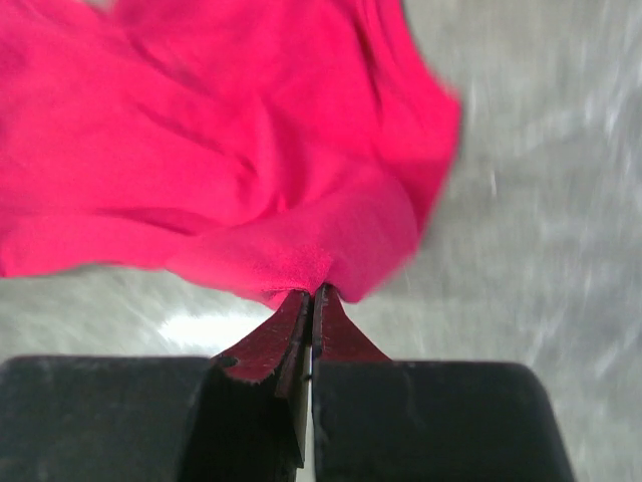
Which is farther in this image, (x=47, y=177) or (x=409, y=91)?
(x=47, y=177)

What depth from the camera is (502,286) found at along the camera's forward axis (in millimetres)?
299

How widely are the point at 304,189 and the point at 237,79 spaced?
0.113 meters

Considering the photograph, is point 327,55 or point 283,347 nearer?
point 283,347

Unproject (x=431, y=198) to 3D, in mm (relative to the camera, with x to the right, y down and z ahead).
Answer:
(79, -31, 304)

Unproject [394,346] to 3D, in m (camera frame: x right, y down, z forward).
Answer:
(0.052, 0.086, 0.316)

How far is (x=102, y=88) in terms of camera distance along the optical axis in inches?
14.24

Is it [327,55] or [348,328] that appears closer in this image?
[348,328]

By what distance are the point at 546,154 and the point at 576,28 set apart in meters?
0.093

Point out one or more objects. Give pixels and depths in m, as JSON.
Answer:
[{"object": "shirt", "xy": [202, 151], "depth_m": 0.342}]

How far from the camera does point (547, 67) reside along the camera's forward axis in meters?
0.289

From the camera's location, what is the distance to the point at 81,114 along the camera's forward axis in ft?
1.208

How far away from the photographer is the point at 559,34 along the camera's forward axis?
28.7 centimetres

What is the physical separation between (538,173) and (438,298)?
120 millimetres

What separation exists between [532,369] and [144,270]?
13.22 inches

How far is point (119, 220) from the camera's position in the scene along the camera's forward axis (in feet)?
1.165

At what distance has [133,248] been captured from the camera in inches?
13.89

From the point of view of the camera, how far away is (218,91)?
1.108ft
